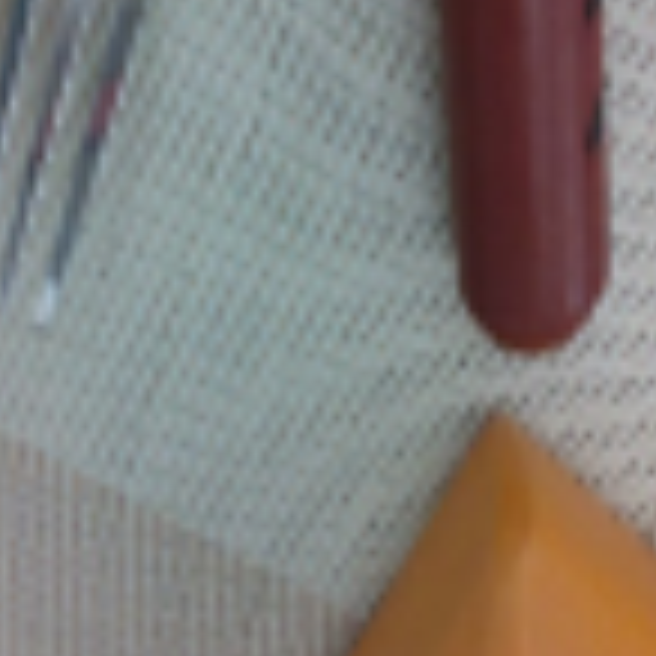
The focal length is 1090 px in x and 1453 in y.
Question: Estimate the distance between the camera and the point at <166, 471>. (Unit: mm) Digits only.
Answer: 158

Question: Along the viewing direction, how far away is the point at <22, 489>, in mm? Digits only.
Answer: 156

Question: what is distance of the point at <85, 543> to the camera
(Unit: mm) Digits only.
Answer: 159

Question: From where this photo was taken, how far away is the point at <408, 417>, in mm? Digits only.
Answer: 162

